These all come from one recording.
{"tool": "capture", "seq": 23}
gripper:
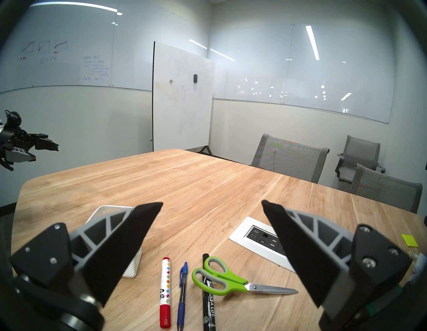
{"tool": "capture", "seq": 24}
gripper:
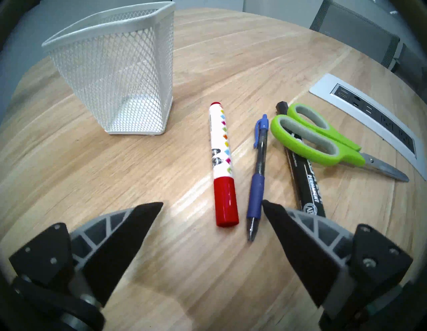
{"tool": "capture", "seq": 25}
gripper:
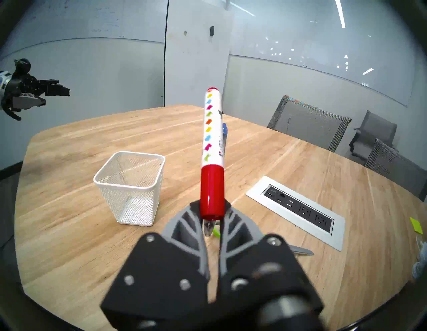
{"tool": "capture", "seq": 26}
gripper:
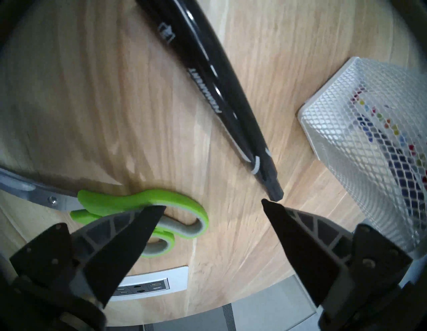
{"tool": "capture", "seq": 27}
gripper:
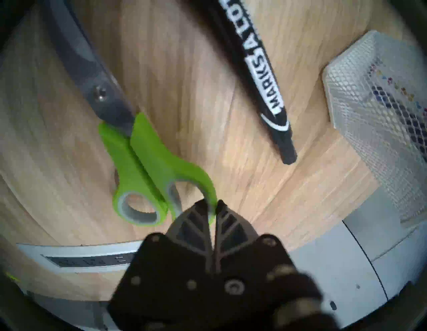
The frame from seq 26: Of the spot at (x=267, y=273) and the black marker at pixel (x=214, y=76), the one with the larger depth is the spot at (x=267, y=273).
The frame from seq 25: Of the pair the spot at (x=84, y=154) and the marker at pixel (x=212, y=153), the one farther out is the spot at (x=84, y=154).
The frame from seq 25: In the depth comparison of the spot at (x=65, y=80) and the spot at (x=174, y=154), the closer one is the spot at (x=174, y=154).
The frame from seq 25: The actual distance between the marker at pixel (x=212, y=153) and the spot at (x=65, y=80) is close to 7 feet.
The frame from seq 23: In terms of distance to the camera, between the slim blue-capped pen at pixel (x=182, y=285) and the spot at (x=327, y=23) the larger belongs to the spot at (x=327, y=23).
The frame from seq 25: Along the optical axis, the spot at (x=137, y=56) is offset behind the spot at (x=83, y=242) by 5 feet.
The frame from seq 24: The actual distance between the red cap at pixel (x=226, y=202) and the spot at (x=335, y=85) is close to 1 foot.
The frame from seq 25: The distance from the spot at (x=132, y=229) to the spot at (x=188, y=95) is 8 feet.
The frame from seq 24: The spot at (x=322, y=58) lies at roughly 1 foot from the camera.
